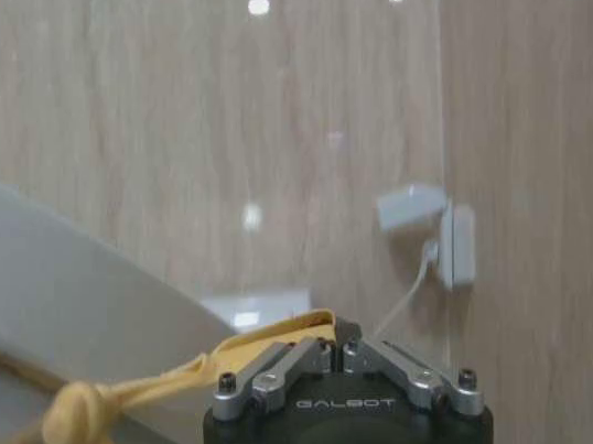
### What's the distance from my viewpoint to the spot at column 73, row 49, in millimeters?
688

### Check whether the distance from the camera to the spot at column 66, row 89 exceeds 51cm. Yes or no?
yes

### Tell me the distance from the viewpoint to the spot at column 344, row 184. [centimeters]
64.2

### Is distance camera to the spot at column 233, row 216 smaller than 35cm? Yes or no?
no

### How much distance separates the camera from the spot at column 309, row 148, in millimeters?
647

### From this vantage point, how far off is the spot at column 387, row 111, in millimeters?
629

